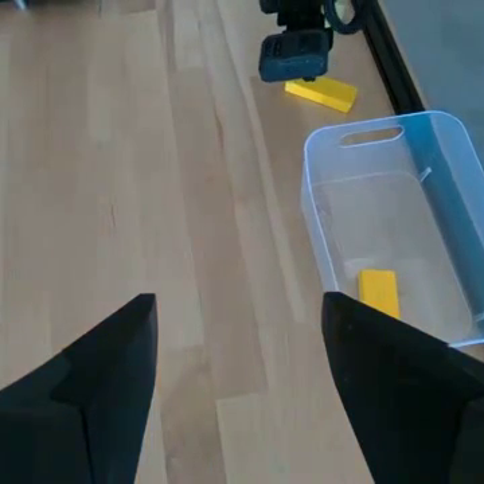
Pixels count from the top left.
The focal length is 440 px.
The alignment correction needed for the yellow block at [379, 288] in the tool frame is 5.7 in to the right and 4.6 in down.
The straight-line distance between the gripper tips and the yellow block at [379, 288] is 12.2 in.
